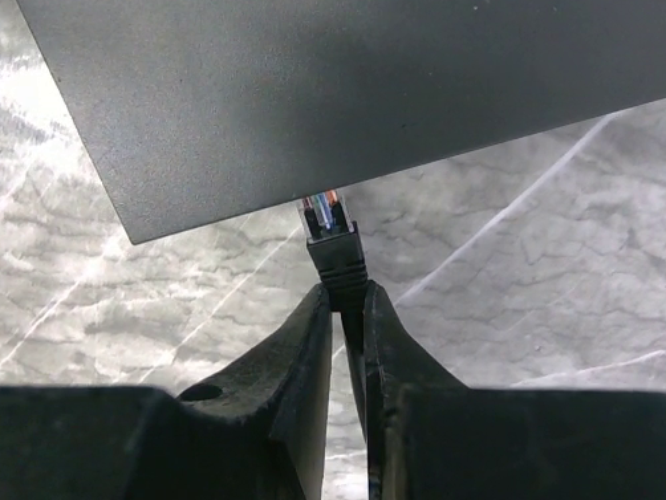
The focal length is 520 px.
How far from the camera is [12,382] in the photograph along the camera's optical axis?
17.2cm

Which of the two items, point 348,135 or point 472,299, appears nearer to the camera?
point 348,135

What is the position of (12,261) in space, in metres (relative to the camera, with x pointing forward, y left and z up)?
(0.154, 0.091, -0.003)

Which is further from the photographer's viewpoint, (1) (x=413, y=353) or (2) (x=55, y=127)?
(2) (x=55, y=127)

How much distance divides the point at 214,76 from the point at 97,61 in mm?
23

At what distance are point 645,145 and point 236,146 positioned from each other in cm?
11.5

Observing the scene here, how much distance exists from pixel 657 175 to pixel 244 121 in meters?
0.121

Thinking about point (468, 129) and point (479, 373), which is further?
point (479, 373)

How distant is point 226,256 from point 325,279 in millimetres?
35

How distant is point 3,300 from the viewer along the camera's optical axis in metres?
0.159

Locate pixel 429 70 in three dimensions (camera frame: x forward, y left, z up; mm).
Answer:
(105, -20, 37)

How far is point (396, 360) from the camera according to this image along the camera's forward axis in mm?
89

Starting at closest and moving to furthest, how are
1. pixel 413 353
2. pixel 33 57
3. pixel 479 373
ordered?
1. pixel 413 353
2. pixel 33 57
3. pixel 479 373

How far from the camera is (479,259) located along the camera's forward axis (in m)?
0.158

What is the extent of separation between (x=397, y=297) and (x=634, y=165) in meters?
0.081

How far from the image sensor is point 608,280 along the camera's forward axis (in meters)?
0.163

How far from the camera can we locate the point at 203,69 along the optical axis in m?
0.105

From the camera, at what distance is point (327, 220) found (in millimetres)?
130

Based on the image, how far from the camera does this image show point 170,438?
3.5 centimetres

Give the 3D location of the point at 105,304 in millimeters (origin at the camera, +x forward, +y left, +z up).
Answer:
(161, 68, -16)

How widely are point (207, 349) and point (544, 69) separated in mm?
126

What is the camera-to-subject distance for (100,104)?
0.108 m

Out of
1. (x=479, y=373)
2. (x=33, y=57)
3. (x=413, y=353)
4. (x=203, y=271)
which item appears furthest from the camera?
(x=479, y=373)
